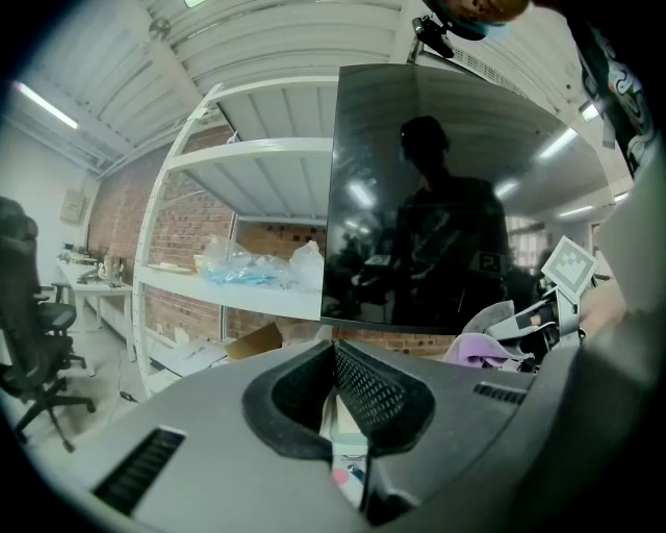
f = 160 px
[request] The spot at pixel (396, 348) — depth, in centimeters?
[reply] Looks like 97.8 centimeters.
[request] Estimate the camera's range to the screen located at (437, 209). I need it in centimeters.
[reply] 24.2 centimeters from the camera.
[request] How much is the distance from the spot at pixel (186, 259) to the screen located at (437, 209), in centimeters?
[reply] About 159.0 centimeters apart.
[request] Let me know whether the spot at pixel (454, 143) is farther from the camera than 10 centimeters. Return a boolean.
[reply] True
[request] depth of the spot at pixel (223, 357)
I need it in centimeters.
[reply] 51.3 centimeters, roughly.
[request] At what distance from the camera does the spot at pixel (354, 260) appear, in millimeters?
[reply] About 269 millimeters.
